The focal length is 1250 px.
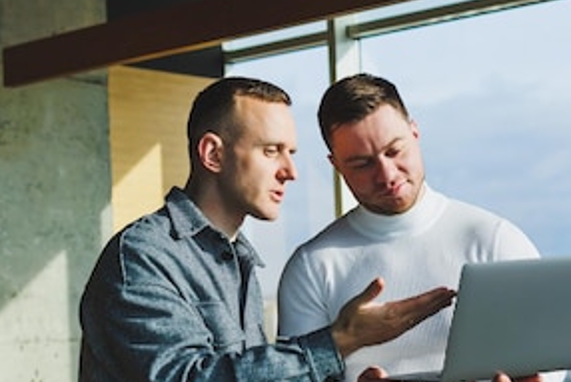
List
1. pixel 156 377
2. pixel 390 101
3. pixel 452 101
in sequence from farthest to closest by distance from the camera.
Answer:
pixel 452 101 > pixel 390 101 > pixel 156 377

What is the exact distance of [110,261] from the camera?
203 cm

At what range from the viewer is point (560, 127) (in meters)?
5.40

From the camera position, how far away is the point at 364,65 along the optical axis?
6.17m

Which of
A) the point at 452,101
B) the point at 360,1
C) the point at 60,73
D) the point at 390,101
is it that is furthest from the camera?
the point at 452,101

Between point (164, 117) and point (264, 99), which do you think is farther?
point (164, 117)

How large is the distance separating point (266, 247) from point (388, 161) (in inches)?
168

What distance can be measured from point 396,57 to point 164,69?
3.90ft

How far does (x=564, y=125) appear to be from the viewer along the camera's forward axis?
5385 mm

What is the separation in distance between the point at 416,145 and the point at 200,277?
504 millimetres

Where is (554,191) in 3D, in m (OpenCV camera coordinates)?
(1.17, 0.00, 5.41)

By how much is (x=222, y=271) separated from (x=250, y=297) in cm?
10

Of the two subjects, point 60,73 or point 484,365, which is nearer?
point 484,365

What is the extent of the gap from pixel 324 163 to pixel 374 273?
4.13m

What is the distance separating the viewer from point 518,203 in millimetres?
5538

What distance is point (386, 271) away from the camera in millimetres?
2306

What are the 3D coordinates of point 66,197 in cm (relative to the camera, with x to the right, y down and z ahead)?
(-97, 3, 565)

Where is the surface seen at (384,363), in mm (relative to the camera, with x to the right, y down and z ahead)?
(179, 311, 2254)

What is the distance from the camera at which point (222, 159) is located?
2140 millimetres

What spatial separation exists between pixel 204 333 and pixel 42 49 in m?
3.08

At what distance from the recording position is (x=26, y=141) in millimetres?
5500

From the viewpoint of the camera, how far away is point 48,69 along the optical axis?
4.86 metres

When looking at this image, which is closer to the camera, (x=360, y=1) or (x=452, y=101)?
(x=360, y=1)
